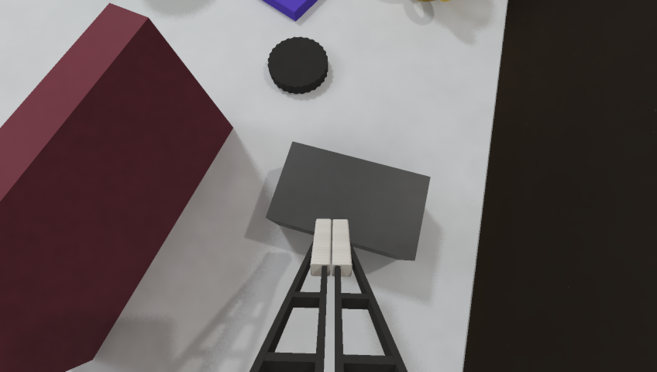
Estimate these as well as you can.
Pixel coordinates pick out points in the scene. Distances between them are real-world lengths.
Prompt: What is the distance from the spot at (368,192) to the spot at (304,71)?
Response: 144 mm.

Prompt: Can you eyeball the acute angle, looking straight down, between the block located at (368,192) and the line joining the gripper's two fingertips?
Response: 15°.

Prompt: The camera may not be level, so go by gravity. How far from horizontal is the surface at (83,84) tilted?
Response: 0°.

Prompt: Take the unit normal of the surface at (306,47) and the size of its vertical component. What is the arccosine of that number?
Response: 0°.

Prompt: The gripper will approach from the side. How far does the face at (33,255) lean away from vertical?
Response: 0°.

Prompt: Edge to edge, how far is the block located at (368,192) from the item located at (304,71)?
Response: 73 mm.

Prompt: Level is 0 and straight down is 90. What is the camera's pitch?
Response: 74°.

